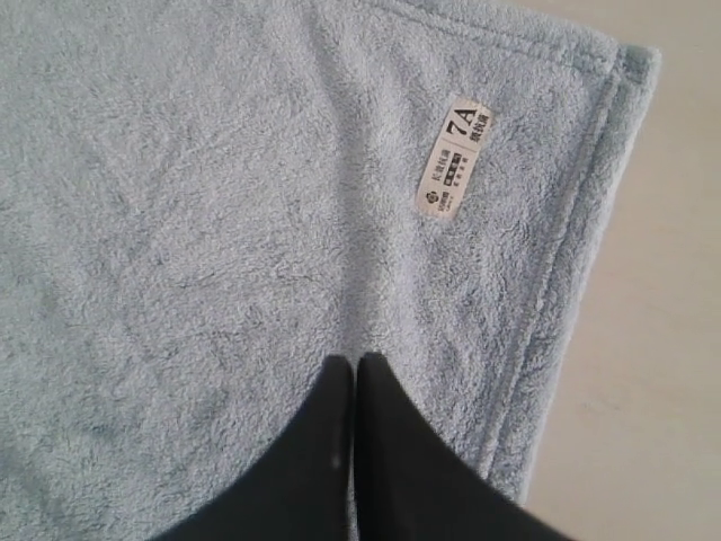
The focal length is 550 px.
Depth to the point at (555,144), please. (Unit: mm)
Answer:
253mm
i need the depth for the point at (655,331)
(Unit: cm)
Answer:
24.1cm
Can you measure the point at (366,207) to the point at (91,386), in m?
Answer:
0.140m
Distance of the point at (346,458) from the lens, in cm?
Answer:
8.1cm
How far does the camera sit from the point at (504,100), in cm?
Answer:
25.8cm
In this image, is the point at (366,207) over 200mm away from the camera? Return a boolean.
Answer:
true
